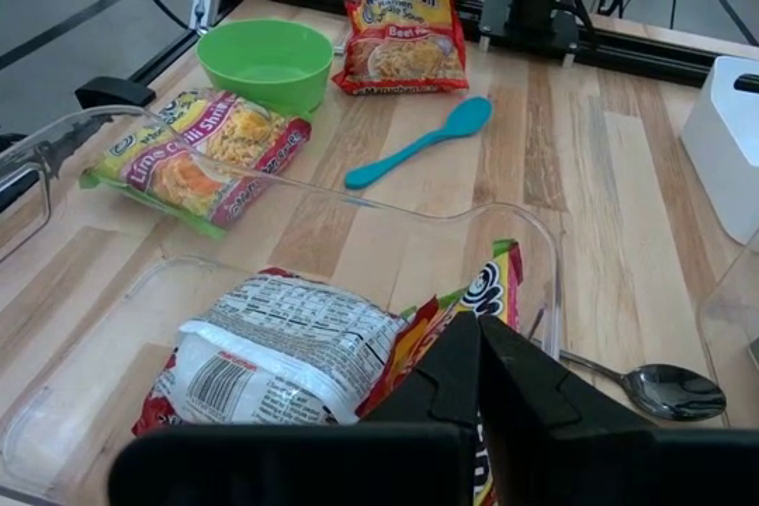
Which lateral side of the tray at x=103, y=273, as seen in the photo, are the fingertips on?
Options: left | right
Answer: right
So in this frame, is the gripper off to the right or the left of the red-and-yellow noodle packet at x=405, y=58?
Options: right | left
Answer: right
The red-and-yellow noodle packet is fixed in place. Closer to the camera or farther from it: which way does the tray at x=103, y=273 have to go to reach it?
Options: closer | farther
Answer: farther
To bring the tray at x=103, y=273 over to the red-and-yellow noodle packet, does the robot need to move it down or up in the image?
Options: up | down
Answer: up
